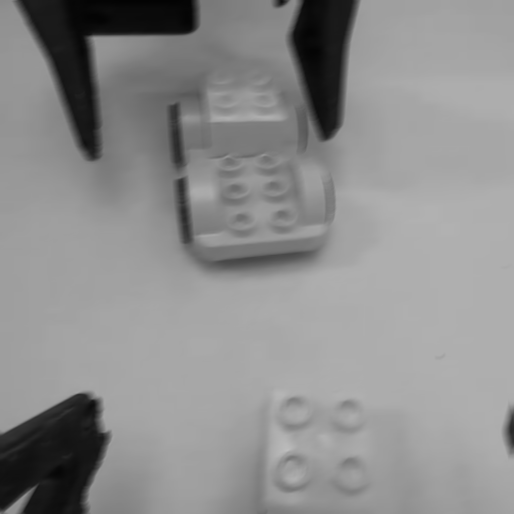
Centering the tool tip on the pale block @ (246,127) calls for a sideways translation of 25 millimeters to the left.
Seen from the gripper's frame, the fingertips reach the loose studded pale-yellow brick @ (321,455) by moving 5 millimeters to the right, 31 millimeters down and 15 millimeters forward.
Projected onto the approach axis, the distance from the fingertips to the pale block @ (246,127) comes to 111 millimeters.
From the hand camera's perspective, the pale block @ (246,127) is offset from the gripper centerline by 47 millimeters up.
